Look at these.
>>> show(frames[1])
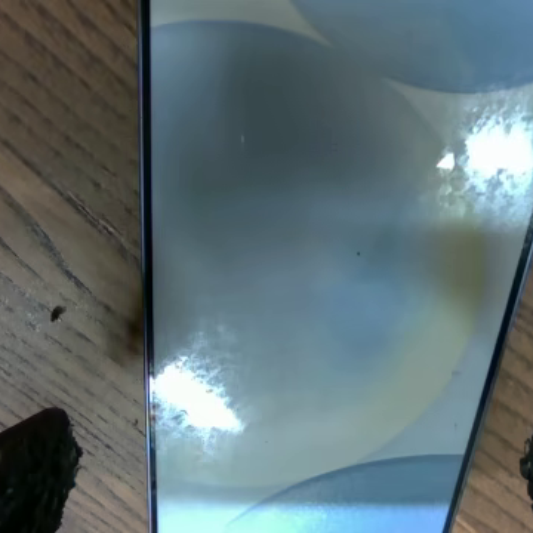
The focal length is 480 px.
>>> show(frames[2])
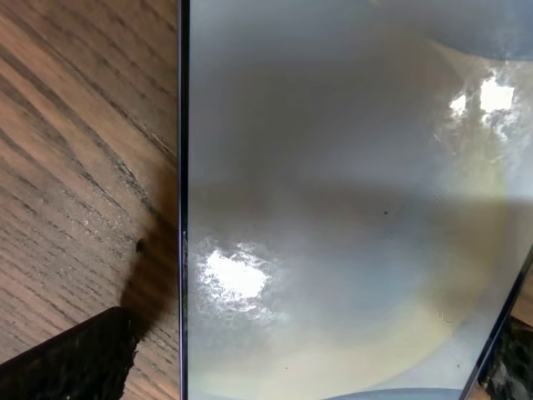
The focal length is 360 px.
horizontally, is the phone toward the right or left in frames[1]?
right
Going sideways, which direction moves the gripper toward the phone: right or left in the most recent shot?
right
